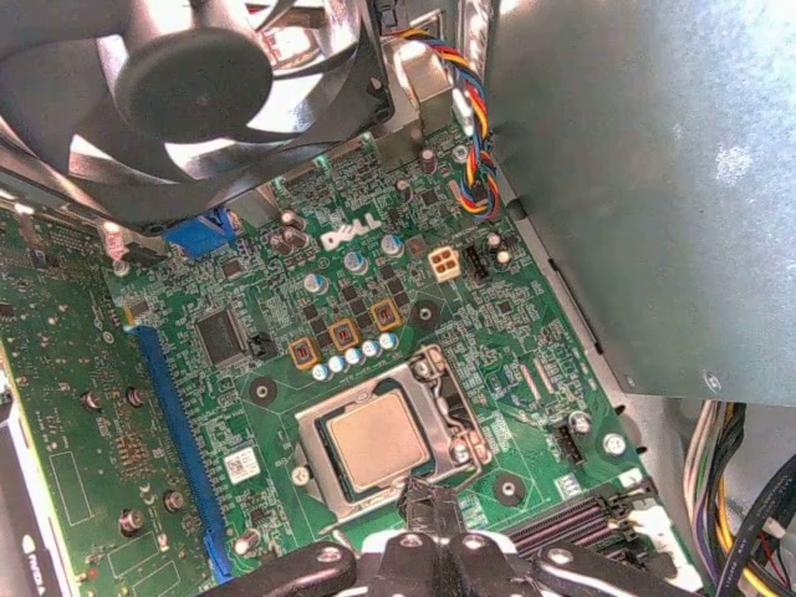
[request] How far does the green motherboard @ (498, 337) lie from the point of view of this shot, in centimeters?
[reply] It's about 20.2 centimeters away.
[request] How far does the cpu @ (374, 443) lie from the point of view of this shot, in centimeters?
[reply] It's about 19.5 centimeters away.
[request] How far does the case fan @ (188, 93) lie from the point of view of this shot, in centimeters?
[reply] It's about 11.7 centimeters away.
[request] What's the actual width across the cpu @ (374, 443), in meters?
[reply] My estimate is 0.033 meters.
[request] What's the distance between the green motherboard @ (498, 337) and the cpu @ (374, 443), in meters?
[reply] They're about 0.066 meters apart.
